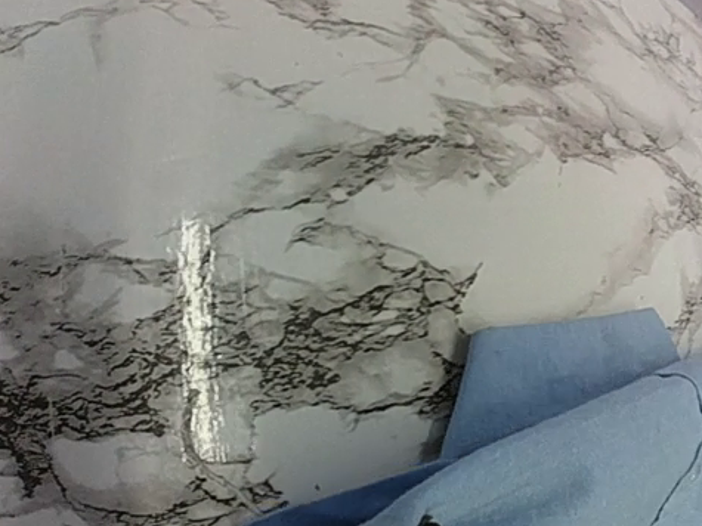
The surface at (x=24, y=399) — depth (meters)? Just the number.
0.112
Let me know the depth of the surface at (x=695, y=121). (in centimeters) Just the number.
30.9
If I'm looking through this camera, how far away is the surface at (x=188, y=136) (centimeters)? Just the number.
14.8
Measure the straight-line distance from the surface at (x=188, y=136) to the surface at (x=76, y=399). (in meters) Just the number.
0.084
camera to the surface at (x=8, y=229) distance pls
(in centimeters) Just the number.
12.0
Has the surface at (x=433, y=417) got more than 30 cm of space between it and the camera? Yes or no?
No.
